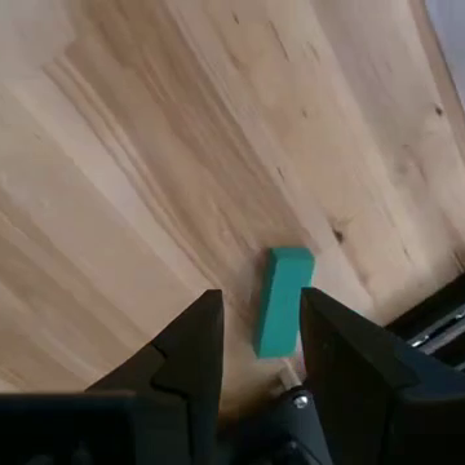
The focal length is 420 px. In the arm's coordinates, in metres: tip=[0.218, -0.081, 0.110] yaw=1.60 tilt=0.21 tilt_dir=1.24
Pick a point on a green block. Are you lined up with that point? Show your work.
Green block: pixel (288, 275)
Spot straight below the gripper: (198, 172)
Offset right in the image ≈ 0.050 m
Offset up in the image ≈ -0.062 m
Image right, in the arm's axes = (cos(yaw), sin(yaw)) = (cos(1.60), sin(1.60)) = (-0.029, 1.000)
Image up, in the arm's axes = (-sin(yaw), cos(yaw)) = (-1.000, -0.029)
Move = offset right · image right + offset up · image up = 0.050 · (-0.029, 1.000) + (-0.062) · (-1.000, -0.029) = (0.061, 0.052) m
Goal = tip + move = (0.218, -0.081) + (0.061, 0.052) = (0.279, -0.029) m
Distance to move = √(0.061² + 0.052²) = 0.080 m
Lined up (within 0.02 m)? 0.080 ≥ 0.02, so no
